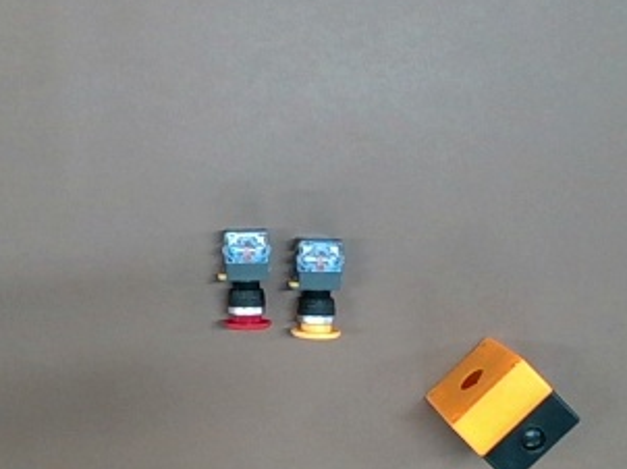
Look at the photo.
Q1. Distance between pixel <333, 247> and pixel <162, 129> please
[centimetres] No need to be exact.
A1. 16 centimeters

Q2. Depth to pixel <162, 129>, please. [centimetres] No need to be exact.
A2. 62 centimeters

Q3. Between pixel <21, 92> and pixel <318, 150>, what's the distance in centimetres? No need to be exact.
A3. 23 centimeters

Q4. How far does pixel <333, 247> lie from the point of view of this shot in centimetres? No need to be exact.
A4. 62 centimeters

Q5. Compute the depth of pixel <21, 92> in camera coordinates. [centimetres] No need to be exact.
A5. 60 centimeters

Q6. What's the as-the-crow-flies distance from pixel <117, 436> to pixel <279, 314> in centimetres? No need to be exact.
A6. 17 centimeters

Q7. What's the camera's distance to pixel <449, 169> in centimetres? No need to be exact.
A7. 65 centimeters

